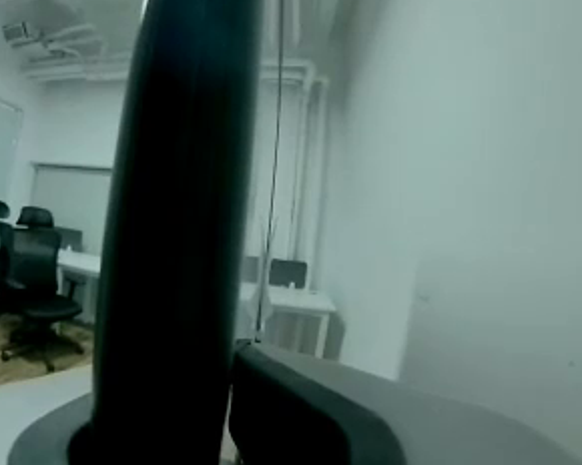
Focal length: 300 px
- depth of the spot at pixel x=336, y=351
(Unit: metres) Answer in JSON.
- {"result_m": 2.348}
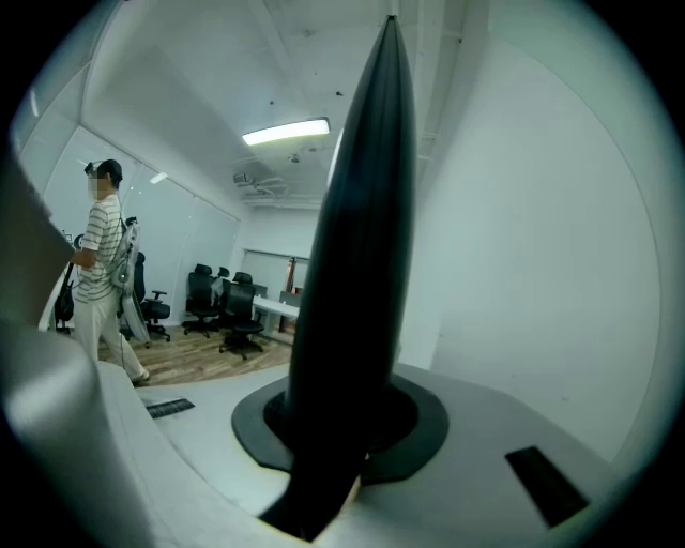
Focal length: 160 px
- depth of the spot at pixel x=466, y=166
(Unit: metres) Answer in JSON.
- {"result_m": 0.933}
